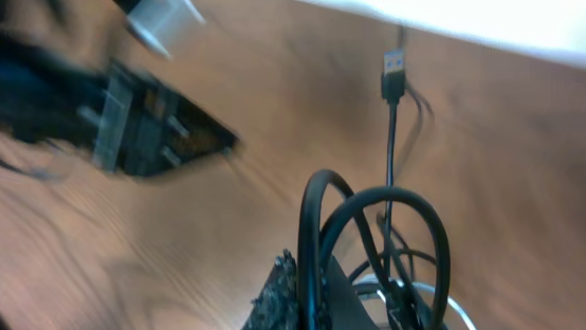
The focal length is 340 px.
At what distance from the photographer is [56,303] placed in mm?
531

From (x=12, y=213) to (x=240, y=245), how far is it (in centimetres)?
47.4

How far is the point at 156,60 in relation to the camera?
26.97 inches

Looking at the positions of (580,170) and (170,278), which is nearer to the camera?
(580,170)

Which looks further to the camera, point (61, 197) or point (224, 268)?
point (61, 197)

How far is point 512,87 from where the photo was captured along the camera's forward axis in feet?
1.488

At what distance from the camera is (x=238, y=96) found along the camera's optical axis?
0.585 meters

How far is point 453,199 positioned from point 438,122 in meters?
0.110

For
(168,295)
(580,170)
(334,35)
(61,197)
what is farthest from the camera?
(61,197)

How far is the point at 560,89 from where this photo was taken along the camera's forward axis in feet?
1.426

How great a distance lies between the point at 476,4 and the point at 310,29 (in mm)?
262

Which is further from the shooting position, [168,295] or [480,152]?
[168,295]

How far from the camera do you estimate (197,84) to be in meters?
0.626

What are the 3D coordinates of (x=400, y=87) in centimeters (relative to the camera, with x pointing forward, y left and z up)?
(50.2, -15.8, 11.4)

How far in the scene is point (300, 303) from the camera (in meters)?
0.074

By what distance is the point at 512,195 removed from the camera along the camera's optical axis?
40.4 cm

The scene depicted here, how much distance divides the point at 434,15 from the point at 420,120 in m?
0.166

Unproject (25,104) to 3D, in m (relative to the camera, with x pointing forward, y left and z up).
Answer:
(0.203, 0.159, 0.036)

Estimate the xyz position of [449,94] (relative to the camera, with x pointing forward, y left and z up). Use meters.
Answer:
(0.476, -0.219, 0.099)

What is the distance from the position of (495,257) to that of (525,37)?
29.4cm

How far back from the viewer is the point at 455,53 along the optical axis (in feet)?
1.633

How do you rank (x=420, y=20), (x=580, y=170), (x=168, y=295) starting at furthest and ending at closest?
(x=420, y=20) > (x=168, y=295) > (x=580, y=170)

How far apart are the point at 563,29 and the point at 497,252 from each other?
0.933 feet
